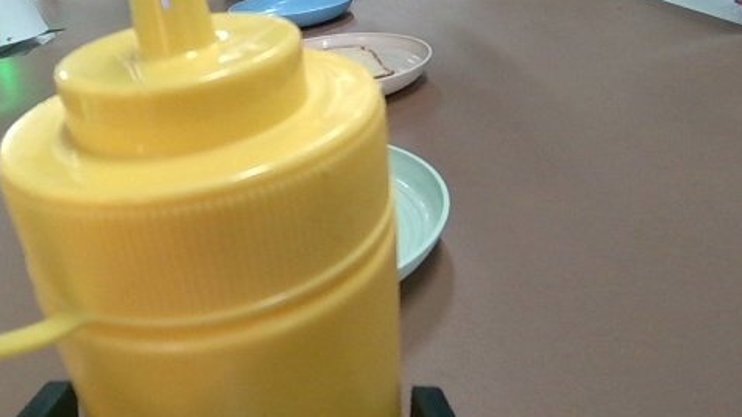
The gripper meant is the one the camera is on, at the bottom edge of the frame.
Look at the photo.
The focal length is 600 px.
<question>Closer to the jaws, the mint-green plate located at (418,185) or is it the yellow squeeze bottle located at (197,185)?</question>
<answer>The nearer one: the yellow squeeze bottle.</answer>
